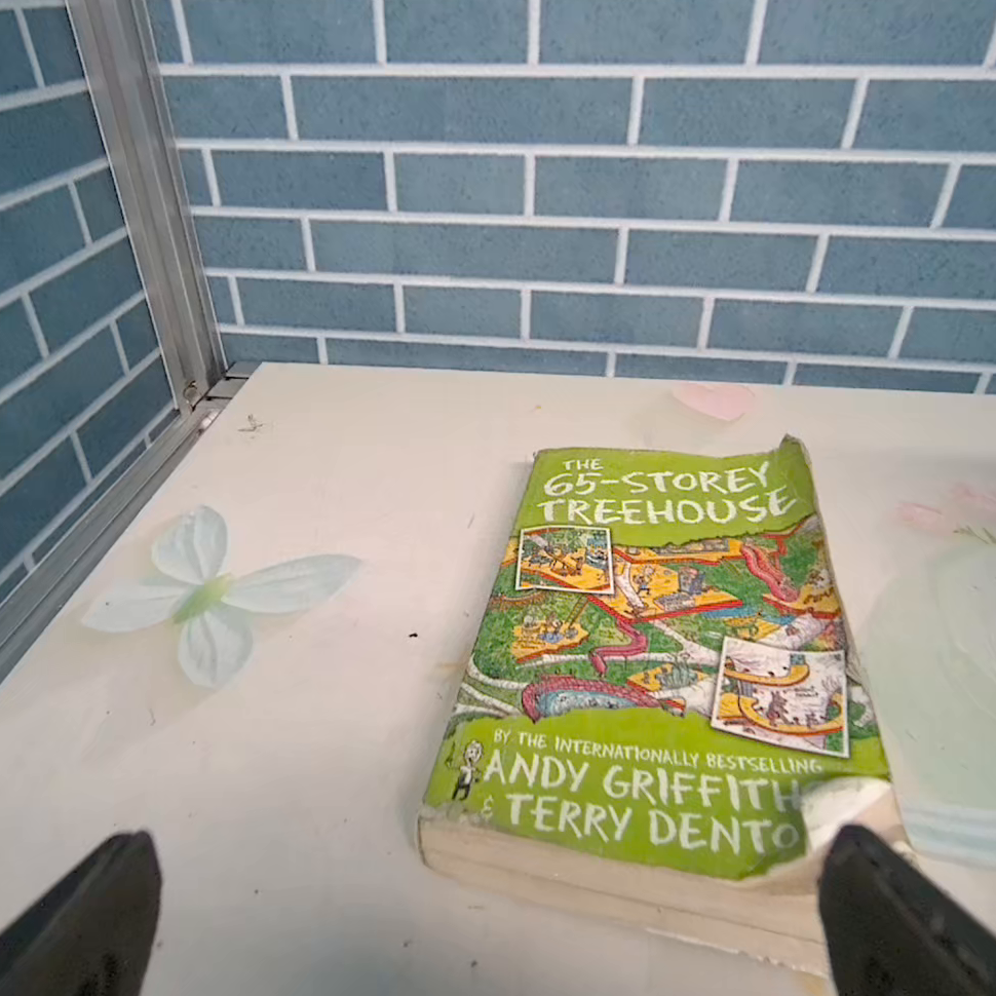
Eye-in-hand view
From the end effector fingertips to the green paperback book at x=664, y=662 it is 15.1 centimetres.
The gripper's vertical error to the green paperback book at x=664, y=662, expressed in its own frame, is 7.7 centimetres down.
